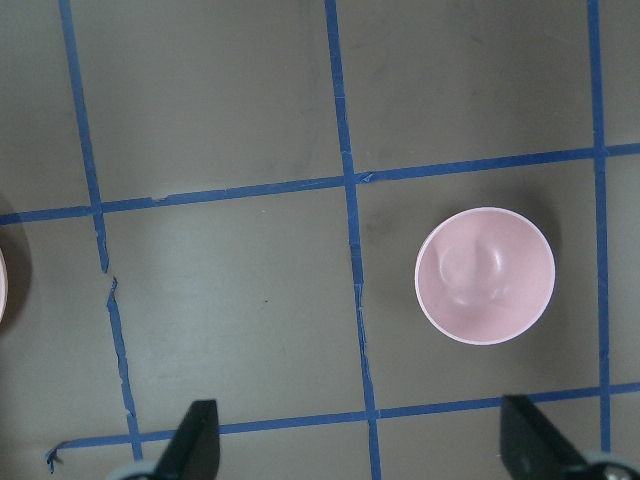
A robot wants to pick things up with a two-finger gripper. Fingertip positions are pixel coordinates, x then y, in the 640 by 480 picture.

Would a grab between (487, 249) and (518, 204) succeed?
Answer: Yes

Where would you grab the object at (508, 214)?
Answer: [[467, 355], [474, 293]]

